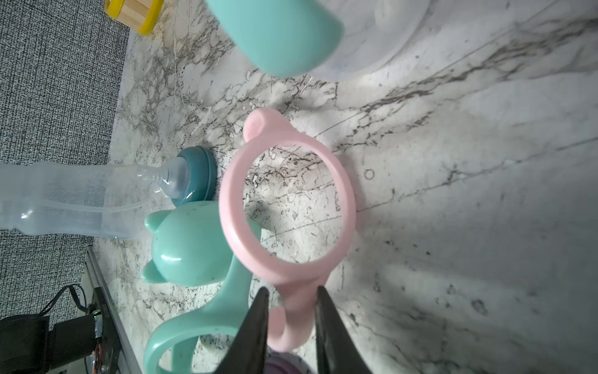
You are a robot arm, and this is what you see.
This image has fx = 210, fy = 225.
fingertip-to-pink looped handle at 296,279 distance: 0.7 in
